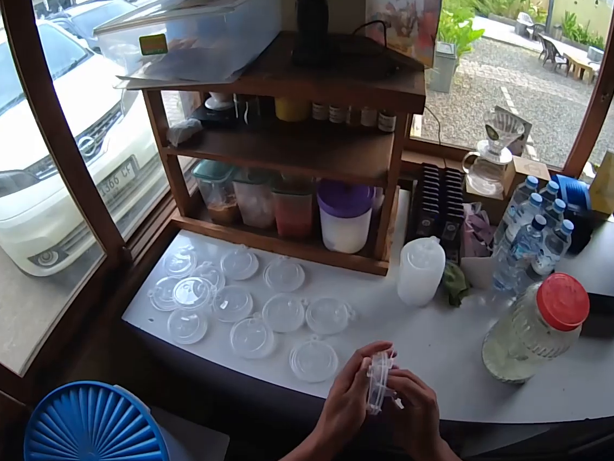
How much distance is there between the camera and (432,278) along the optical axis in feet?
2.170

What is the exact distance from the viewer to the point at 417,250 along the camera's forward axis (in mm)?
660

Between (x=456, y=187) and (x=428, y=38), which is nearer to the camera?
(x=428, y=38)

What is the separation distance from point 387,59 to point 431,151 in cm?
45.2

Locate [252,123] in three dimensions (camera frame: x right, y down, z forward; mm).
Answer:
(-129, -252, 756)

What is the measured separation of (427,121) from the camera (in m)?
3.510

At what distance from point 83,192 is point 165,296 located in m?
0.307

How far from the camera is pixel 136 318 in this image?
2.314 ft

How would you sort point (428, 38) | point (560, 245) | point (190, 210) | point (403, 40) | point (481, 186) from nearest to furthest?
point (428, 38) < point (403, 40) < point (560, 245) < point (481, 186) < point (190, 210)

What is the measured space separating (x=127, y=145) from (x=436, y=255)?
2238mm

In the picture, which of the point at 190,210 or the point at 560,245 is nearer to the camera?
the point at 560,245

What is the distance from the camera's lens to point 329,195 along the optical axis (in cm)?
70.6

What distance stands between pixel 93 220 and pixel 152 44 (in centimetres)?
43.3

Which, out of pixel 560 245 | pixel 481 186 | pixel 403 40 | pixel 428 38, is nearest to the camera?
pixel 428 38

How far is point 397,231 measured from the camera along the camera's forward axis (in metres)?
0.886

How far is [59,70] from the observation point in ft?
6.228

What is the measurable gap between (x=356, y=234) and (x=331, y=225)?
64mm

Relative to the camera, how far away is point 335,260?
0.806 metres

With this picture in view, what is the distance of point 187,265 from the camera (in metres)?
0.810

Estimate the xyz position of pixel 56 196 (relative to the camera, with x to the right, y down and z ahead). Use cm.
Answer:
(-157.8, -16.2, 166.6)

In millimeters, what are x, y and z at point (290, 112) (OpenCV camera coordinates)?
(-39, -278, 754)

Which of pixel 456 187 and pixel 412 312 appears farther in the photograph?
pixel 456 187

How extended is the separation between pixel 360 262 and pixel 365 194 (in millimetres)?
178
